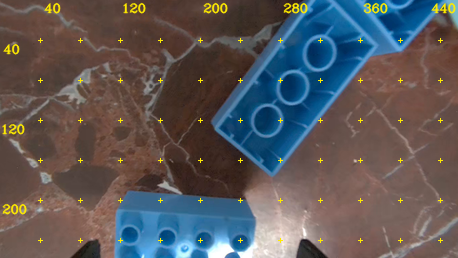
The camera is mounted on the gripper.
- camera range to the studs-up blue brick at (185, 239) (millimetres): 101
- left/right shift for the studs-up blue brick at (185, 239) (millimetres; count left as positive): 5
